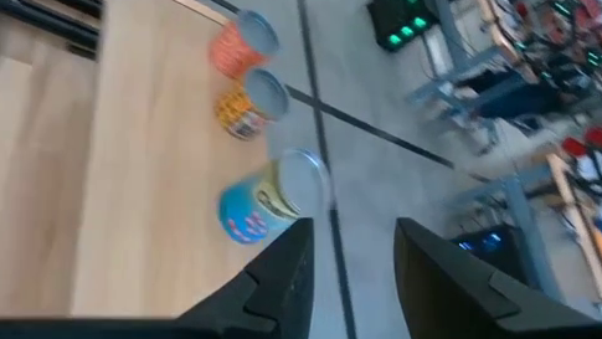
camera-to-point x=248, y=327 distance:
55 millimetres
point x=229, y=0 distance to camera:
2311 millimetres
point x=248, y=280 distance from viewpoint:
70 millimetres
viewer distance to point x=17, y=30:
484 millimetres
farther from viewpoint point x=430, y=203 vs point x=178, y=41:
point x=430, y=203
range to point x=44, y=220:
427 millimetres
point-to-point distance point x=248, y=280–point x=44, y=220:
445 millimetres
